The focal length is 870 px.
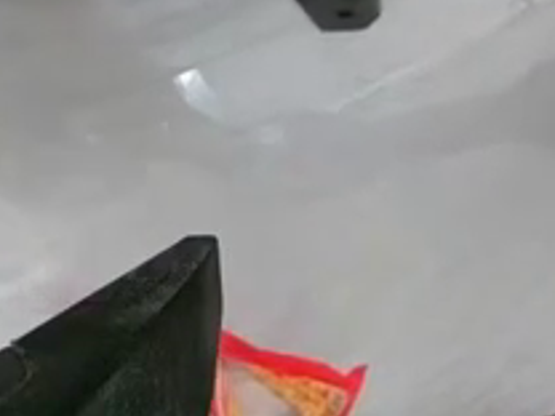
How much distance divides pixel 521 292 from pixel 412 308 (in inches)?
3.24

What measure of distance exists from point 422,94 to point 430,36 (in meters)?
0.038

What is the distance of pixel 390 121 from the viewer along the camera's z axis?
0.443m

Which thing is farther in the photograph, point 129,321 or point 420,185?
point 420,185

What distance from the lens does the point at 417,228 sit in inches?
17.37

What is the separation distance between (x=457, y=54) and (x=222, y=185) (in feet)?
0.584

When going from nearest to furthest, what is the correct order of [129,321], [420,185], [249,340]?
[129,321]
[249,340]
[420,185]

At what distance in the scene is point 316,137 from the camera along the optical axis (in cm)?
41.4

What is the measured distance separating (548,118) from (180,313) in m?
0.470

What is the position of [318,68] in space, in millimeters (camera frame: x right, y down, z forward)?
(21, -70, 423)

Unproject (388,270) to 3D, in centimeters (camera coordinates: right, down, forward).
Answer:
(5.5, 3.0, 42.4)

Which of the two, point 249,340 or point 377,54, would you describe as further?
point 377,54

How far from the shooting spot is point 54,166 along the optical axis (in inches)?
13.42

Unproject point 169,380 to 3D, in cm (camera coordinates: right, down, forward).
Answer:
(-1.0, 1.6, 8.4)

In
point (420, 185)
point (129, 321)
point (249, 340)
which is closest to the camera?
point (129, 321)

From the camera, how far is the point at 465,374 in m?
0.440

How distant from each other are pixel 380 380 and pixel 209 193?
121mm

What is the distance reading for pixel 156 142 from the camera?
36.7 cm

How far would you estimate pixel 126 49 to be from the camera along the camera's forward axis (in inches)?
14.44

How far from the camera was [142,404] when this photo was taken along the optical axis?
7.8 cm

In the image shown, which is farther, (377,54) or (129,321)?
(377,54)

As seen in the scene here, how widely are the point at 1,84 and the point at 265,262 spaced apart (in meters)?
0.133

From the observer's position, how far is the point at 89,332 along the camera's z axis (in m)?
0.077
